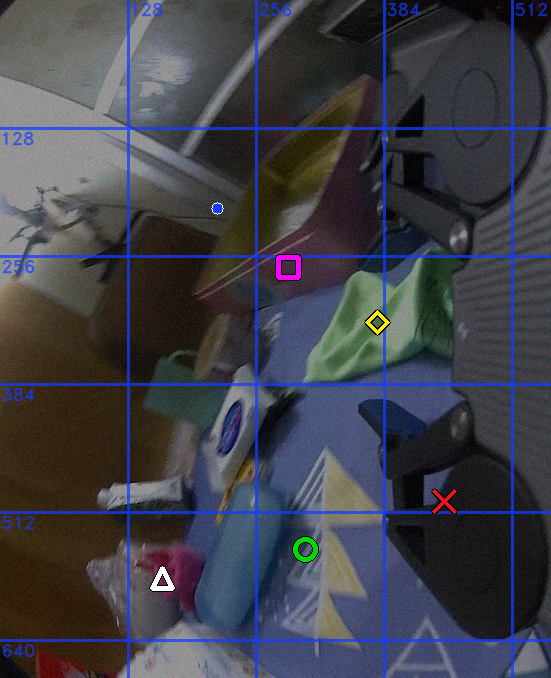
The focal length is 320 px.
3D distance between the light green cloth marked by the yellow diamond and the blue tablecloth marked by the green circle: 154 mm
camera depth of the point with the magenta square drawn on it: 277 mm
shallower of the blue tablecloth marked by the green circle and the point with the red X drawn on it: The point with the red X drawn on it
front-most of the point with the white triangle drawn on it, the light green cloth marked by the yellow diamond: The light green cloth marked by the yellow diamond
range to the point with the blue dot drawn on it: 745 mm
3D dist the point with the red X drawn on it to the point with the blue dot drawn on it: 802 mm
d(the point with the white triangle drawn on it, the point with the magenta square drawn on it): 339 mm
